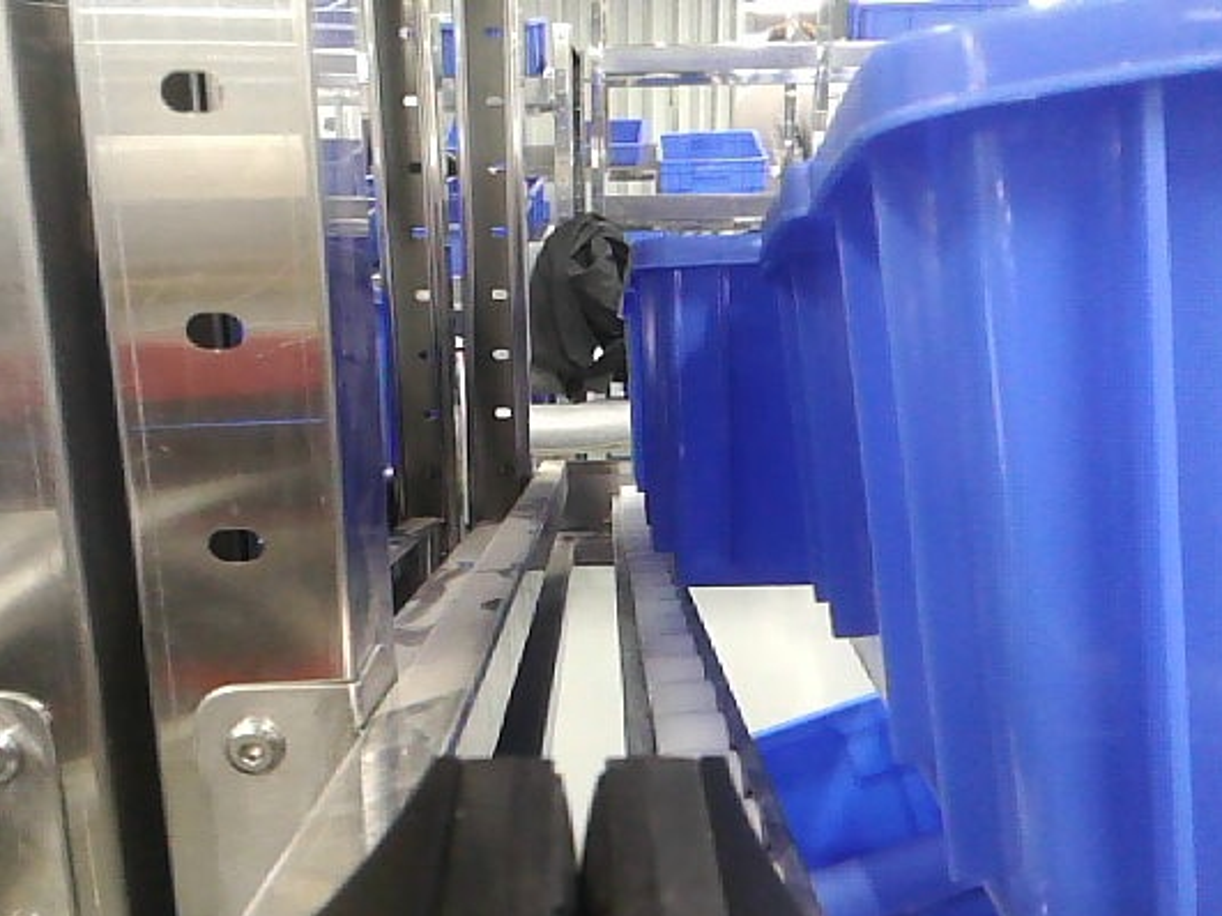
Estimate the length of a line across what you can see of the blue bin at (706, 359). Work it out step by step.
Actual span ~ 16.6 cm
Edges: (694, 235), (729, 583)
Span in the image = sqrt((729 - 694)**2 + (583 - 235)**2) = 350 px
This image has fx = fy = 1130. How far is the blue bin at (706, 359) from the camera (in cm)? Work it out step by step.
Distance = focal length * actual span / span in the image = 1130 * 16.6 / 350 = 53.6 cm
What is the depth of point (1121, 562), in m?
0.194
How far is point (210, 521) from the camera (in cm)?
25.7
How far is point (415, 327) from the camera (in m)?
0.826
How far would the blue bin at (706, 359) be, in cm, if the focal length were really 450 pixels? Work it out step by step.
Distance = focal length * actual span / span in the image = 450 * 16.6 / 350 = 21.3 cm
